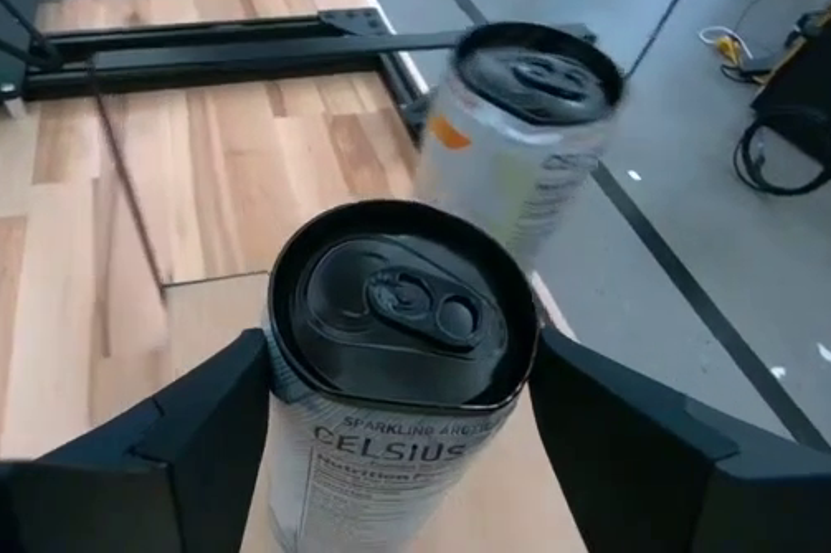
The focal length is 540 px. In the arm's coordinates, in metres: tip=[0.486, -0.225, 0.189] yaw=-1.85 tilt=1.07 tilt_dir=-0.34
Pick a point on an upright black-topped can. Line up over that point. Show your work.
Upright black-topped can: pixel (400, 316)
Spot straight below the gripper: (408, 350)
Gap right in the picture ≈ -0.003 m
Gap up in the picture ≈ 0.002 m
Picture right, in the arm's axes = (cos(yaw), sin(yaw)) = (cos(-1.85), sin(-1.85)) = (-0.276, -0.961)
Picture up, in the arm's axes = (-sin(yaw), cos(yaw)) = (0.961, -0.276)
Move = gap right × picture right + gap up × picture up = -0.003 × (-0.276, -0.961) + 0.002 × (0.961, -0.276) = (0.003, 0.002) m
Target = tip + move = (0.486, -0.225) + (0.003, 0.002) = (0.489, -0.223) m
Distance to move = √(0.003² + 0.002²) = 0.004 m
Lined up before moving (within 0.02 m)? 0.004 < 0.02, so yes
